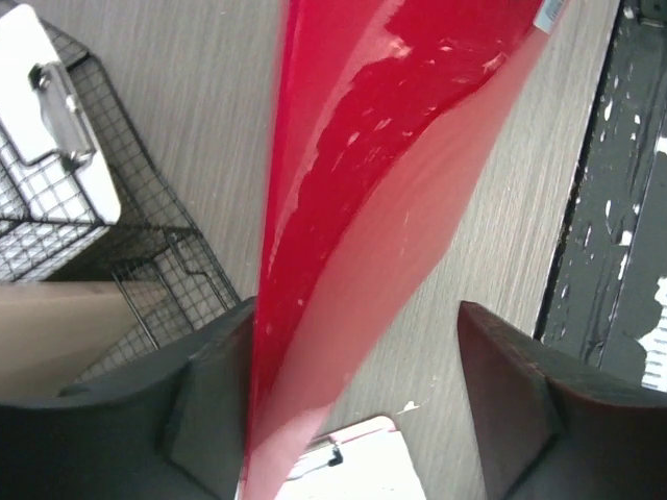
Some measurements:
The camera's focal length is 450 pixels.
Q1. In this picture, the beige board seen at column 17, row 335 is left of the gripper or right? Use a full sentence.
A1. To center on the beige board seen at column 17, row 335, the arm must translate left.

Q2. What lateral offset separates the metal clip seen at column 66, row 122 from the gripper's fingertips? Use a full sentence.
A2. To be in line with the metal clip seen at column 66, row 122, the fingertips should slide 23.6 centimeters left.

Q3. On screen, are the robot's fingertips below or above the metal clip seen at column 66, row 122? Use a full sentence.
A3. In the picture, the robot's fingertips are below the metal clip seen at column 66, row 122.

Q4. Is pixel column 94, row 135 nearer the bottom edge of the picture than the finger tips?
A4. No.

